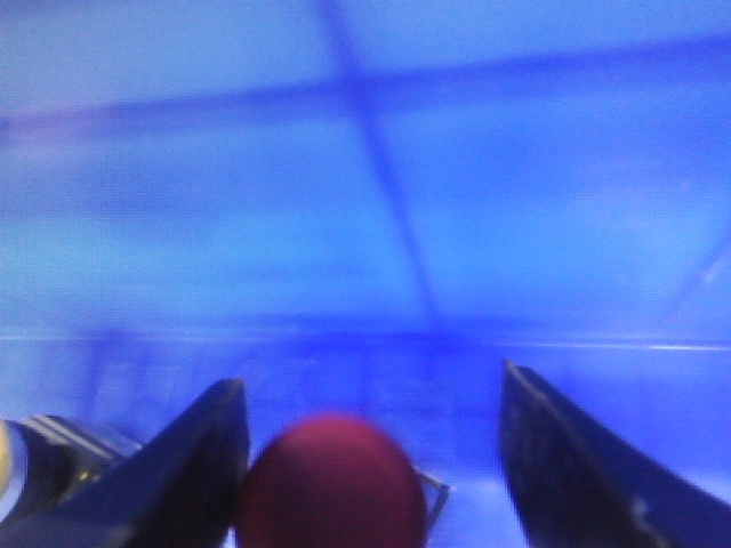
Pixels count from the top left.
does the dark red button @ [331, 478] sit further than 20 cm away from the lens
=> no
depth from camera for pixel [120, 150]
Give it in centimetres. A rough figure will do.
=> approximately 11 cm
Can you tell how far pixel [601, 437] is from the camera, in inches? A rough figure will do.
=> approximately 3 in
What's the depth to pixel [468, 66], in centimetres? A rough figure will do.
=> approximately 8 cm
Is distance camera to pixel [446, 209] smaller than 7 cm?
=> no
